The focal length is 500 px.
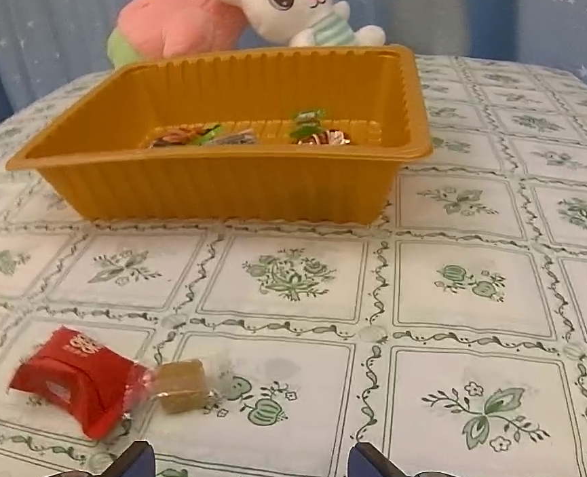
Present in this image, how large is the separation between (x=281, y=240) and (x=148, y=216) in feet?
0.330

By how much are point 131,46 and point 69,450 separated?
46.3 centimetres

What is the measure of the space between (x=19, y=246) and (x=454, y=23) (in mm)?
646

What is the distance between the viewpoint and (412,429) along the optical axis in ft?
0.618

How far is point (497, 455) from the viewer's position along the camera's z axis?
173 mm

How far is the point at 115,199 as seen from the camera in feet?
1.089

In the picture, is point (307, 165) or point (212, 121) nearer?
point (307, 165)

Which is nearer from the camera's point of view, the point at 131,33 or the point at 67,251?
the point at 67,251

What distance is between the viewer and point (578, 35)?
66.5 cm

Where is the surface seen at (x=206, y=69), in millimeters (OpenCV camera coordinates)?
(-77, -160, 452)

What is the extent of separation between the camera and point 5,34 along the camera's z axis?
114.3 centimetres

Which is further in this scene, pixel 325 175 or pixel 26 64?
pixel 26 64

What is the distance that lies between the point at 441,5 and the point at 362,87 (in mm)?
357

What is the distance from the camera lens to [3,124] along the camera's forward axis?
2.023 feet

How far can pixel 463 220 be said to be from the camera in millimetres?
316

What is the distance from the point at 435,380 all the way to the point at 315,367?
54 millimetres

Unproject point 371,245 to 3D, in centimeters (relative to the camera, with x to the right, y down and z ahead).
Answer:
(4.6, 0.4, 29.8)

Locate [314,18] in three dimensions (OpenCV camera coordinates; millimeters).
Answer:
(27, -251, 539)

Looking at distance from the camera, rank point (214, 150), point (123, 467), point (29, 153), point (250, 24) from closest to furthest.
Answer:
1. point (123, 467)
2. point (214, 150)
3. point (29, 153)
4. point (250, 24)

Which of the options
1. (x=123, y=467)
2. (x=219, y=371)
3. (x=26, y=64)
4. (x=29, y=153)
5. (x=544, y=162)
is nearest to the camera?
(x=123, y=467)

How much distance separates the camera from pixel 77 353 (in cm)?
20.4

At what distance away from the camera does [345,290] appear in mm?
264

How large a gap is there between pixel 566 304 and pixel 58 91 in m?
0.760
